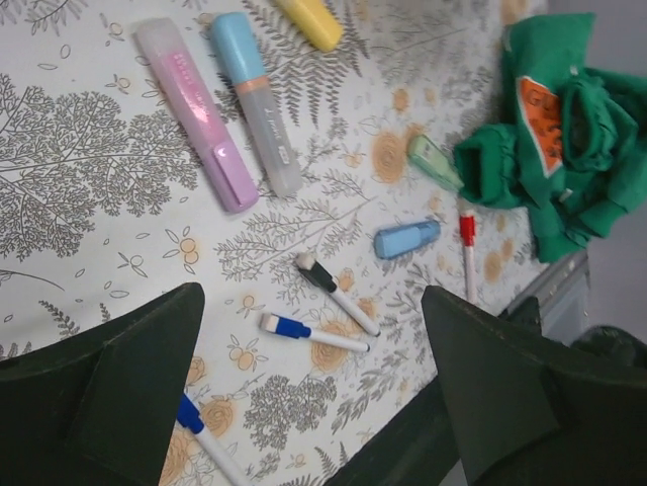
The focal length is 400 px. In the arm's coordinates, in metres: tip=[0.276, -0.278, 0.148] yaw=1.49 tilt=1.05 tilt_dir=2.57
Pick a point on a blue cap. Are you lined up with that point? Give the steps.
Blue cap: at (233, 37)
Where the gripper would land if lowered straight down: (183, 273)
Offset right in the image ≈ 0.020 m
Offset up in the image ≈ 0.143 m
Image right, in the arm's axes = (cos(yaw), sin(yaw)) = (cos(1.49), sin(1.49)) = (0.081, 0.997)
Image up, in the arm's axes = (-sin(yaw), cos(yaw)) = (-0.997, 0.081)
Move = offset right × image right + offset up × image up = 0.020 × (0.081, 0.997) + 0.143 × (-0.997, 0.081) = (-0.141, 0.032) m
Target = tip + move = (0.276, -0.278) + (-0.141, 0.032) = (0.135, -0.246) m
Length of the move = √((-0.141)² + 0.032²) = 0.145 m
Lined up (within 0.02 m)? 0.145 ≥ 0.02, so no
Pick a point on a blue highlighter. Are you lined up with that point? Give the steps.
Blue highlighter: at (391, 242)
Where the gripper would land if lowered straight down: (183, 273)
Offset right in the image ≈ 0.177 m
Offset up in the image ≈ 0.020 m
Image right, in the arm's axes = (cos(yaw), sin(yaw)) = (cos(1.49), sin(1.49)) = (0.081, 0.997)
Image up, in the arm's axes = (-sin(yaw), cos(yaw)) = (-0.997, 0.081)
Move = offset right × image right + offset up × image up = 0.177 × (0.081, 0.997) + 0.020 × (-0.997, 0.081) = (-0.006, 0.178) m
Target = tip + move = (0.276, -0.278) + (-0.006, 0.178) = (0.270, -0.100) m
Length of the move = √((-0.006)² + 0.178²) = 0.178 m
Lined up (within 0.02 m)? 0.178 ≥ 0.02, so no
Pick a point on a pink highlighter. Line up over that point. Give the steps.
Pink highlighter: at (163, 45)
Where the gripper would land if lowered straight down: (183, 273)
Offset right in the image ≈ -0.020 m
Offset up in the image ≈ 0.130 m
Image right, in the arm's axes = (cos(yaw), sin(yaw)) = (cos(1.49), sin(1.49)) = (0.081, 0.997)
Image up, in the arm's axes = (-sin(yaw), cos(yaw)) = (-0.997, 0.081)
Move = offset right × image right + offset up × image up = -0.020 × (0.081, 0.997) + 0.130 × (-0.997, 0.081) = (-0.131, -0.009) m
Target = tip + move = (0.276, -0.278) + (-0.131, -0.009) = (0.145, -0.287) m
Length of the move = √((-0.131)² + (-0.009)²) = 0.131 m
Lined up before the move (within 0.02 m)? 0.131 ≥ 0.02, so no
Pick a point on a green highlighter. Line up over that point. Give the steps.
Green highlighter: at (426, 156)
Where the gripper would land if lowered straight down: (183, 273)
Offset right in the image ≈ 0.217 m
Offset up in the image ≈ 0.100 m
Image right, in the arm's axes = (cos(yaw), sin(yaw)) = (cos(1.49), sin(1.49)) = (0.081, 0.997)
Image up, in the arm's axes = (-sin(yaw), cos(yaw)) = (-0.997, 0.081)
Move = offset right × image right + offset up × image up = 0.217 × (0.081, 0.997) + 0.100 × (-0.997, 0.081) = (-0.082, 0.224) m
Target = tip + move = (0.276, -0.278) + (-0.082, 0.224) = (0.194, -0.054) m
Length of the move = √((-0.082)² + 0.224²) = 0.239 m
Lined up before the move (within 0.02 m)? 0.239 ≥ 0.02, so no
